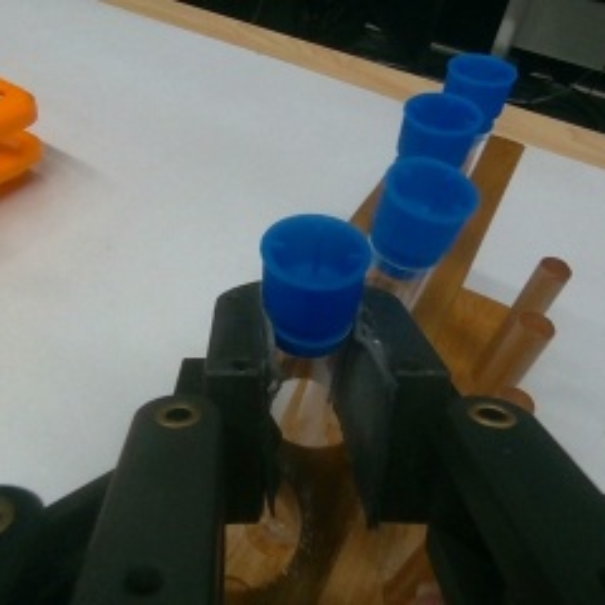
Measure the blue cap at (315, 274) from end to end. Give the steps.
Actual size ≈ 2.1 cm
Edges: (315, 215), (315, 356)
Apparent size = 356 - 215 = 141 px
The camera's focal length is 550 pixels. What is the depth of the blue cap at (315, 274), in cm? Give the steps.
Distance = focal length × actual size / apparent size = 550 × 2.1 / 141 = 8.2 cm
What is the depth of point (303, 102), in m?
0.38
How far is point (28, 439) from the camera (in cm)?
19.4
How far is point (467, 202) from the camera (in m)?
0.08
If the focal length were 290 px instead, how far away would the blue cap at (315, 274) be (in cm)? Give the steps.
Distance = focal length × actual size / apparent size = 290 × 2.1 / 141 = 4.3 cm
